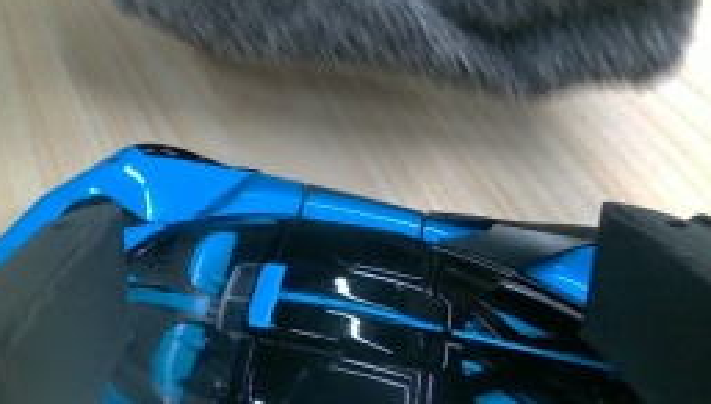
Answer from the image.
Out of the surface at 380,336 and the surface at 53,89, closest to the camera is the surface at 380,336.
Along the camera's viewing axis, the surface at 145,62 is 17.4 cm out.
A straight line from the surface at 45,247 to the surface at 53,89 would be 11.0 cm long.
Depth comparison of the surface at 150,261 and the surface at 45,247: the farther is the surface at 150,261.
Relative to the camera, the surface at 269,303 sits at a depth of 9.1 cm.
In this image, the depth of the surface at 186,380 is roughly 8.6 cm.
